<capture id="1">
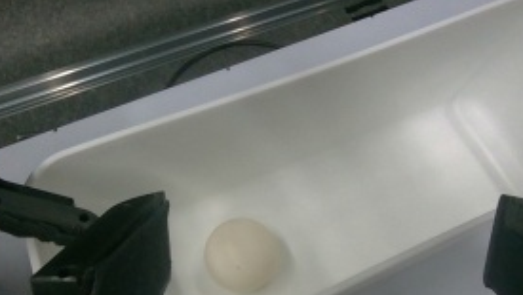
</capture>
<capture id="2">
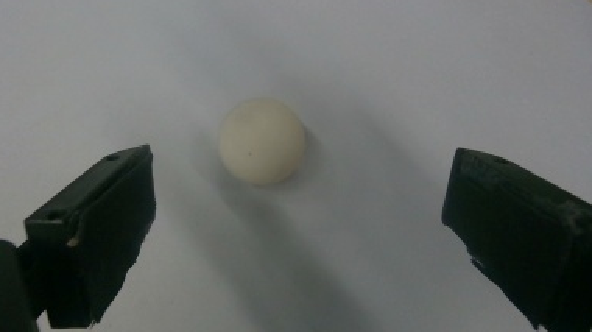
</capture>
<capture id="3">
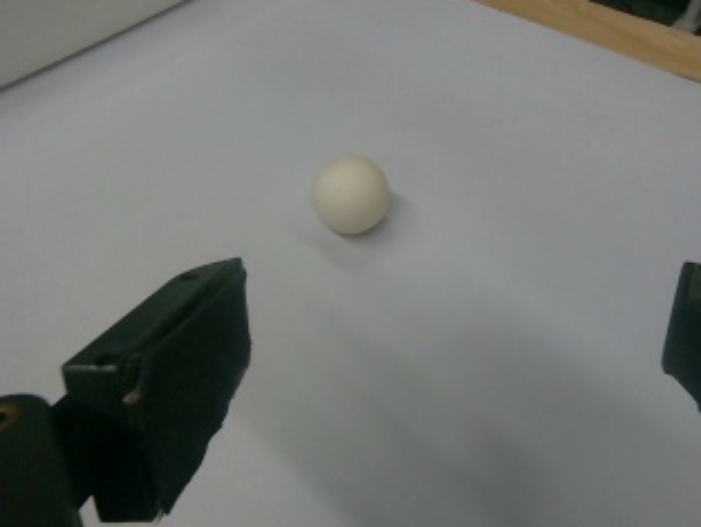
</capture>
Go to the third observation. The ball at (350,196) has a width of 1.5 inches.
